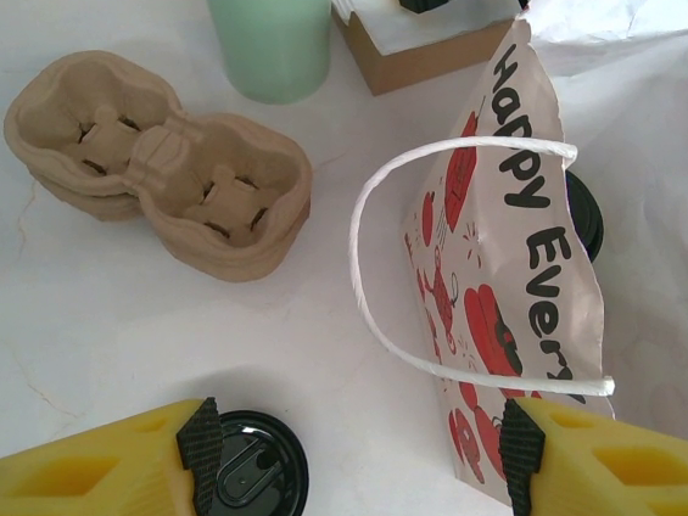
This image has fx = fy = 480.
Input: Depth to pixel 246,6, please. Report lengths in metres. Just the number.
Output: 0.346
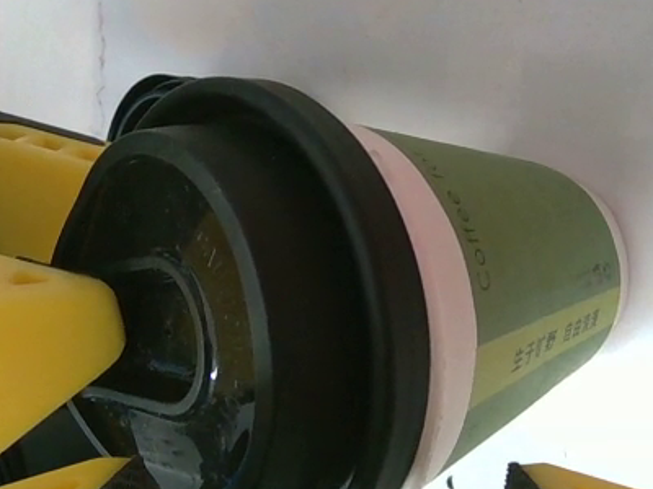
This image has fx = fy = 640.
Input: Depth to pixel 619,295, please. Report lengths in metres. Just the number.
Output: 0.170
